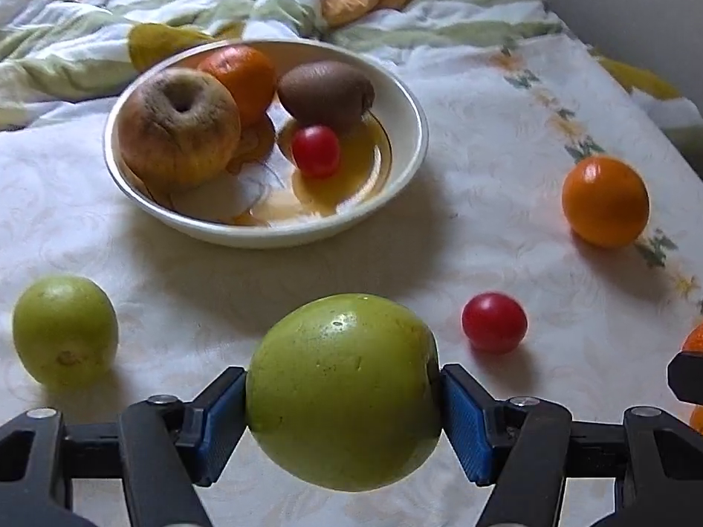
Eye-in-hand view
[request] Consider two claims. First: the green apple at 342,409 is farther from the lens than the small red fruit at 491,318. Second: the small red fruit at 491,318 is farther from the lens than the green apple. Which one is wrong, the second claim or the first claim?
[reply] the first claim
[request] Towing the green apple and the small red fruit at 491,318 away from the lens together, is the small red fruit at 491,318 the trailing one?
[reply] no
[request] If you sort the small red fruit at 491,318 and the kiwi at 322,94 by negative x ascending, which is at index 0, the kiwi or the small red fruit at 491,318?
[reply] the small red fruit
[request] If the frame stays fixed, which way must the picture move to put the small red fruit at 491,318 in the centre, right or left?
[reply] left
